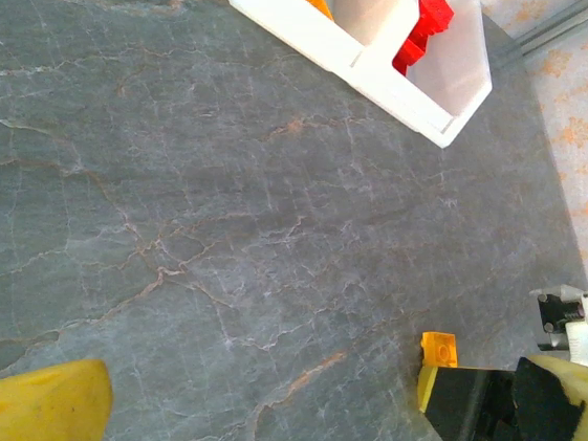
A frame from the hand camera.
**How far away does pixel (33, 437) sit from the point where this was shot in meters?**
around 0.072 meters

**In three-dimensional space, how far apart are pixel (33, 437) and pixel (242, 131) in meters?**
around 0.228 meters

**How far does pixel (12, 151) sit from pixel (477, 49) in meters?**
around 0.385 meters

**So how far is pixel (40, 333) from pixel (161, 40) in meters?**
around 0.182 meters

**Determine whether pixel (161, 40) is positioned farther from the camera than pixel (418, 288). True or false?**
false

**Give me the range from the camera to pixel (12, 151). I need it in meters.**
around 0.190 meters

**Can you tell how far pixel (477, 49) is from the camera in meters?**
around 0.387 meters

